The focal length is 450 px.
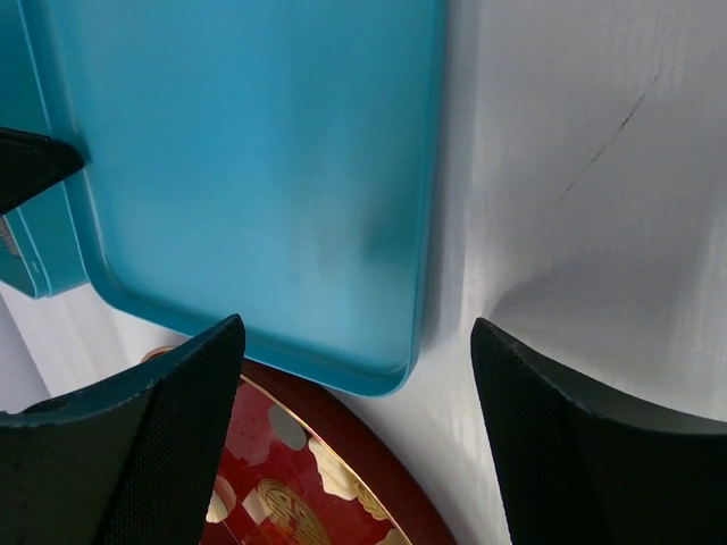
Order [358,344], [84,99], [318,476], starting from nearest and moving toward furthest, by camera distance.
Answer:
[358,344] < [84,99] < [318,476]

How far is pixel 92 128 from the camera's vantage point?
0.712 feet

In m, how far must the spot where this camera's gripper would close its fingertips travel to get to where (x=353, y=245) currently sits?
0.034

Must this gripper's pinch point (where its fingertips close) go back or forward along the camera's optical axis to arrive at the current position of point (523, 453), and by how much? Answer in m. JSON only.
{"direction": "back", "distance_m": 0.049}

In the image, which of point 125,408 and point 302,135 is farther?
point 302,135

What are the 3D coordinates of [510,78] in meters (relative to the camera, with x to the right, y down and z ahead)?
(0.039, -0.052, 0.119)

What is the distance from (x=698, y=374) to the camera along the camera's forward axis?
4.68 inches

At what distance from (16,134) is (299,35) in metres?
0.141

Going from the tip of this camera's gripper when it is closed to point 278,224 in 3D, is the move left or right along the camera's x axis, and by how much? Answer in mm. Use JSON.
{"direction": "left", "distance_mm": 33}

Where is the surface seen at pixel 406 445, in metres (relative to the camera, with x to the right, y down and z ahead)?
(0.019, 0.081, 0.206)

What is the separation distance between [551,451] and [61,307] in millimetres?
524

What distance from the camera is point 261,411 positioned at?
0.868 ft

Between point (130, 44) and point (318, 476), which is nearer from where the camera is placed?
point (130, 44)

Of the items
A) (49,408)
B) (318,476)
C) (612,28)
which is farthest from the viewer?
(318,476)

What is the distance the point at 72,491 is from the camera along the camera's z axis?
0.062 metres

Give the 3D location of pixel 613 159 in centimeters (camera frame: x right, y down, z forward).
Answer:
(6.3, -2.9, 11.2)

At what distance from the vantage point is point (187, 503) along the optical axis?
0.331 ft

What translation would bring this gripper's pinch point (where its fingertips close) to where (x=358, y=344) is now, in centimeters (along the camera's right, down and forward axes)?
(0.0, 1.2, 3.5)

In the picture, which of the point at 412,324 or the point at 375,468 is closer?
the point at 412,324

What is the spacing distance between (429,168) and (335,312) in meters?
0.074

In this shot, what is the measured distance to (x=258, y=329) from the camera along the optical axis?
0.696 ft

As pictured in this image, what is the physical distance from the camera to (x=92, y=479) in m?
0.065

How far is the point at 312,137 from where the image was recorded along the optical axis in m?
0.162

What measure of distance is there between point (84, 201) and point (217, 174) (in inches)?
3.76

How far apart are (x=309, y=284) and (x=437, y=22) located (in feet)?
0.354

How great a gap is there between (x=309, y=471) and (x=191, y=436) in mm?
182

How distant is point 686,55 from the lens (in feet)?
0.316
